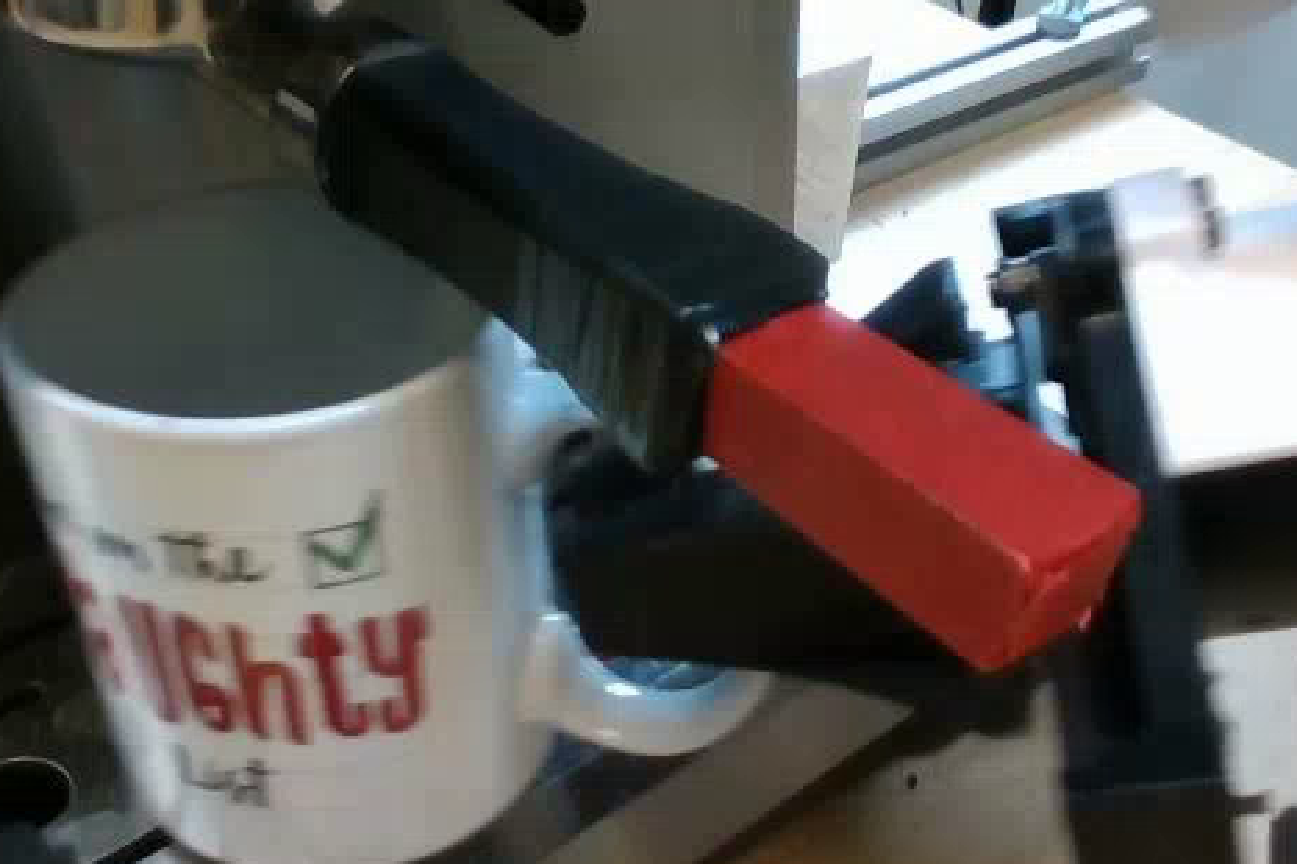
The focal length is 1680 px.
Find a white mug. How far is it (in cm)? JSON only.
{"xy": [265, 607], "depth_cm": 25.3}
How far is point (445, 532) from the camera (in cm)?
25.8
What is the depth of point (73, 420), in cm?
23.7
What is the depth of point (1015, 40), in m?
0.691
